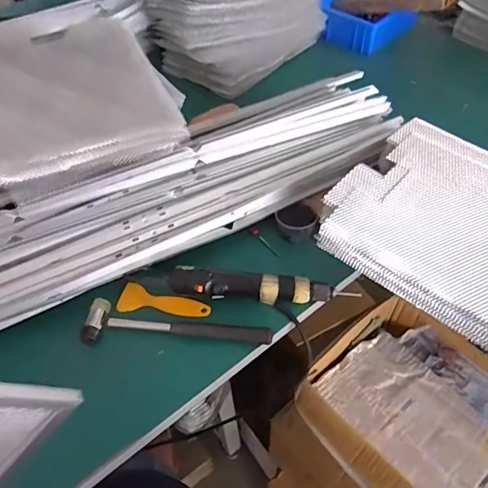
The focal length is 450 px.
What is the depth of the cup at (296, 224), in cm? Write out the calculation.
Edges: (274, 218), (318, 218)
True size across the view ≈ 6.8 cm
Apparent size = 318 − 274 = 44 px
Distance from the camera = focal length × true size / apparent size = 450 × 6.8 / 44 = 69.5 cm
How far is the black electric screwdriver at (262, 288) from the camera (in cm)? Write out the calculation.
Edges: (166, 279), (358, 296)
True size across the view ≈ 27.2 cm
Apparent size = √((358 − 166)² + (296 − 279)²) = 193 px
Distance from the camera = focal length × true size / apparent size = 450 × 27.2 / 193 = 63.4 cm
